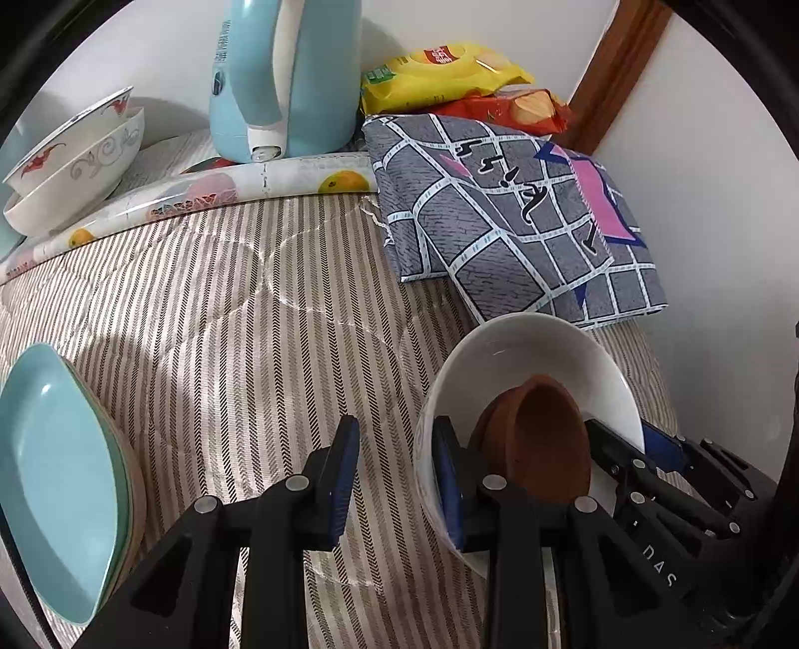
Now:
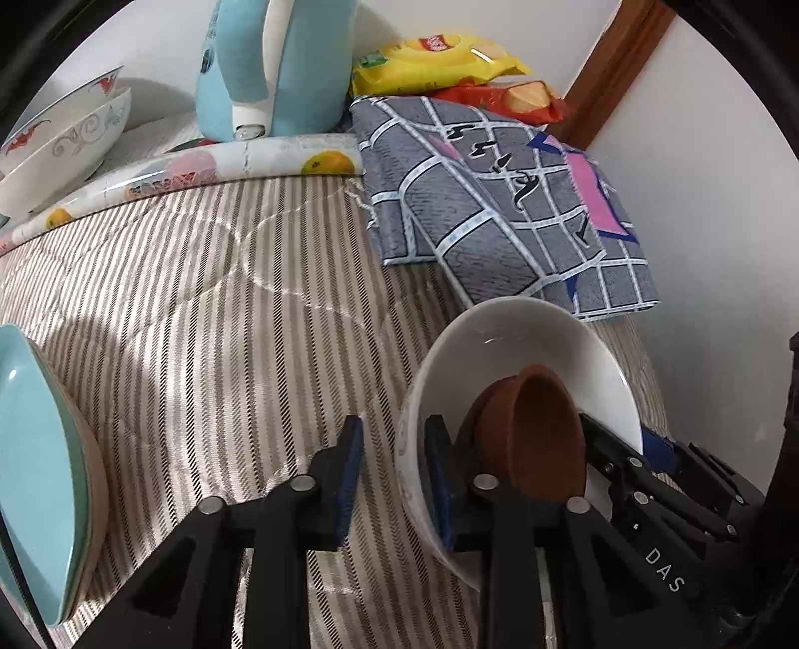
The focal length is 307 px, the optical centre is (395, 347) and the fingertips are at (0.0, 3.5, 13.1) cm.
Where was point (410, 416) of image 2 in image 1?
[426, 424]
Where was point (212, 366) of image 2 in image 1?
[244, 380]
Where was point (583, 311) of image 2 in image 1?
[592, 317]
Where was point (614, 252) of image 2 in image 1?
[622, 258]
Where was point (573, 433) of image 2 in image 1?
[577, 438]
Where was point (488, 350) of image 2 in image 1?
[497, 361]
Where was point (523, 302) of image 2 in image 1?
[529, 318]
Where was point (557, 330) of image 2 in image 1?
[561, 342]
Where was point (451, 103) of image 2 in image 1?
[458, 119]
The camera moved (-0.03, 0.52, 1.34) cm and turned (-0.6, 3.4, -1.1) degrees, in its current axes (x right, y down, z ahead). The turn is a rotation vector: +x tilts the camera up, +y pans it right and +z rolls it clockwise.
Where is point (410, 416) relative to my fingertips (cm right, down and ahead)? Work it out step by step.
In image 1: (426, 424)
Lens distortion: small
Corrected for the turn = (426, 424) rotated by (0.6, -3.4, 1.1) degrees = (406, 421)
Disparity in y = 421 − 416 = 5 px, too small to triangulate
Depth ≈ 8.6 cm
Right of the camera = (x − centre x) × depth / focal length = (410 − 395) × 8.6 / 307 = 0.4 cm
Down from the camera = (y − centre y) × depth / focal length = (416 − 347) × 8.6 / 307 = 1.9 cm
Offset = (right, down, depth) − fingertips = (0.4, 1.9, 8.6) − (0.0, 3.5, 13.1) = (0.4, -1.6, -4.5) cm
Between the fingers? no
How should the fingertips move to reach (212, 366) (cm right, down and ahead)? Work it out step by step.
In image 1: (244, 380)
Lens distortion: too large to triangulate
Depth ≈ 13.2 cm
Right of the camera ≈ -9.0 cm
Down from the camera ≈ 0.9 cm
Offset = (right, down, depth) − fingertips = (-9.0, 0.9, 13.2) − (0.0, 3.5, 13.1) = (-9.0, -2.6, 0.1) cm
Between the fingers? no
